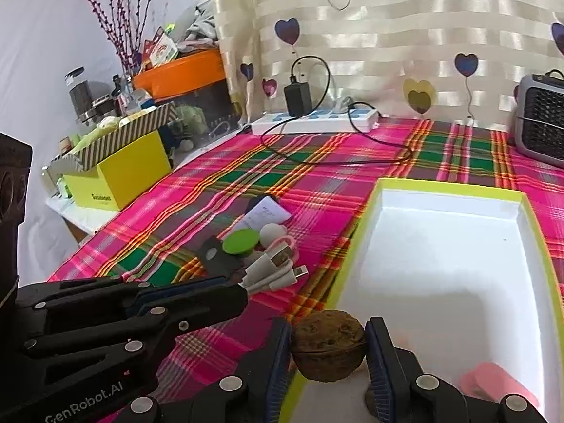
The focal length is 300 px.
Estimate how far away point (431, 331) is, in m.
0.189
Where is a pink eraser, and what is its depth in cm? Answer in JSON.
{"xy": [498, 378], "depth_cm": 12.9}
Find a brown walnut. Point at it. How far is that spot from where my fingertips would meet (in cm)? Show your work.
Where the fingertips would meet: at (327, 333), depth: about 12.9 cm
Brown walnut: at (328, 349), depth: about 10.5 cm
Forward = object depth - fingertip depth = 10.5 - 12.9 = -2.4 cm
Right of the fingertips: about 0.0 cm
Down from the fingertips: about -0.1 cm
Total distance = sqrt(forward^2 + right^2 + down^2) = sqrt((-2.4)^2 + 0.0^2 + (-0.1)^2) = 2.4 cm
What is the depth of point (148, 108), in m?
0.448
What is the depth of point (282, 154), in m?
0.463
